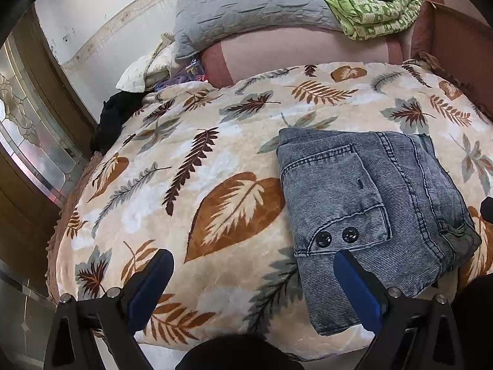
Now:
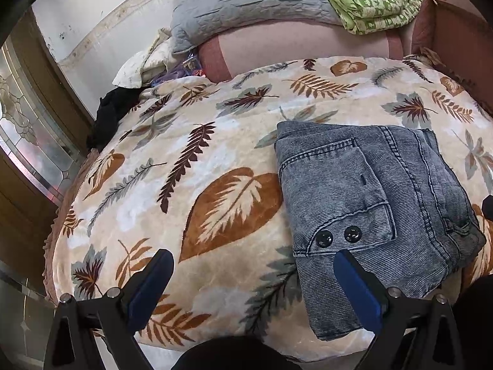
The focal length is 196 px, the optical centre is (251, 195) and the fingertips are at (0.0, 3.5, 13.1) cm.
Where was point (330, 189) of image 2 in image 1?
[329, 193]
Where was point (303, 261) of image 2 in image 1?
[304, 261]
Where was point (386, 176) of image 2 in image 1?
[382, 180]
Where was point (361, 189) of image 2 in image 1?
[359, 192]
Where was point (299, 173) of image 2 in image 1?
[299, 177]
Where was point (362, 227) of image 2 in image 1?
[359, 228]
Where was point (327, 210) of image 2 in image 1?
[326, 212]
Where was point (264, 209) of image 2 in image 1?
[266, 211]
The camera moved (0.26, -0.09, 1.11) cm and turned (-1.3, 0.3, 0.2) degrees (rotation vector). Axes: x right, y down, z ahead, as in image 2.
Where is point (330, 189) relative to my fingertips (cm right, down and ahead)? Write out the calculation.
Match in image 1: (329, 193)
Lens distortion: small
With the camera's turn undone = (329, 193) rotated by (1.3, -0.3, -0.2) degrees = (328, 188)
Shift in x = 328 - 330 = -2 px, too small to triangulate
Depth ≈ 16.9 cm
Right of the camera ≈ 7.2 cm
Down from the camera ≈ -0.6 cm
From the fingertips = (right, down, depth) - fingertips = (7.2, -0.6, 16.9) - (0.0, 3.5, 13.1) = (7.2, -4.1, 3.8) cm
Would closing now pinch that exact spot? no
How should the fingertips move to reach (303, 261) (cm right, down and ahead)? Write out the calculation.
Match in image 1: (304, 261)
Lens distortion: small
With the camera's turn undone = (304, 261) rotated by (1.3, -0.3, -0.2) degrees = (303, 256)
Shift in y = 256 - 261 = -5 px, too small to triangulate
Depth ≈ 15.6 cm
Right of the camera ≈ 4.4 cm
Down from the camera ≈ 5.6 cm
From the fingertips = (right, down, depth) - fingertips = (4.4, 5.6, 15.6) - (0.0, 3.5, 13.1) = (4.4, 2.1, 2.5) cm
Would closing now pinch that exact spot? no
